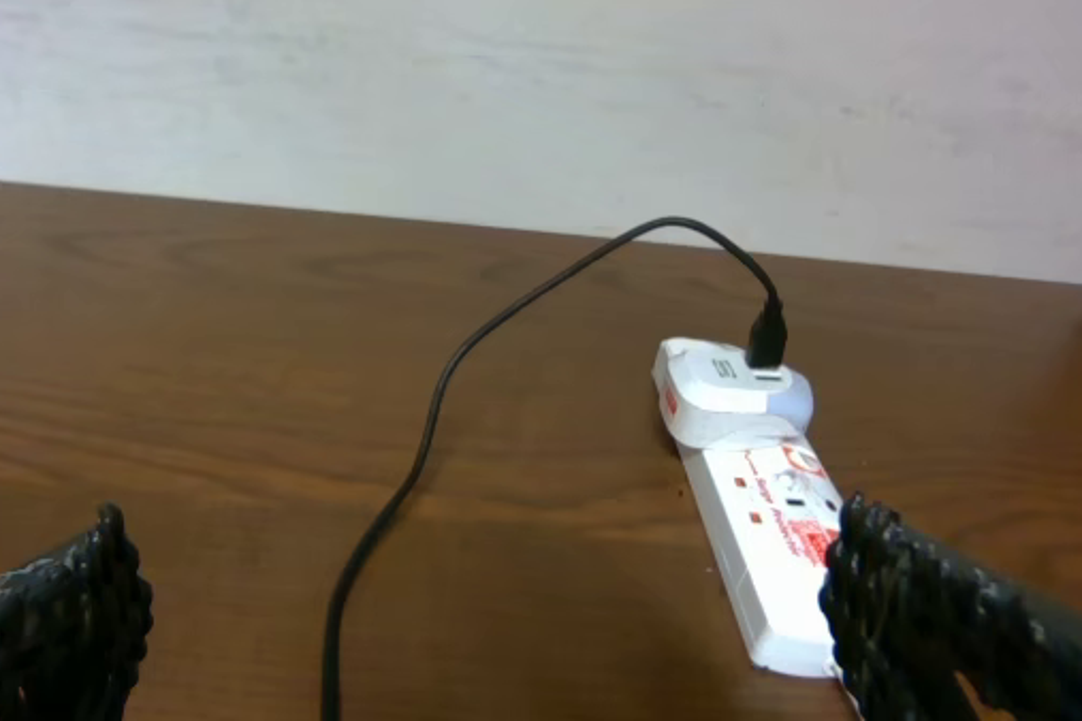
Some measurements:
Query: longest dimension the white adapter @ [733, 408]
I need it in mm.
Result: 156mm
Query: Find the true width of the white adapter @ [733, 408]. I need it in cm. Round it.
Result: 6cm
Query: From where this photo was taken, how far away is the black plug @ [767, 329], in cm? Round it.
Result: 34cm
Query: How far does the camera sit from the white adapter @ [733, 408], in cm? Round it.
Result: 33cm
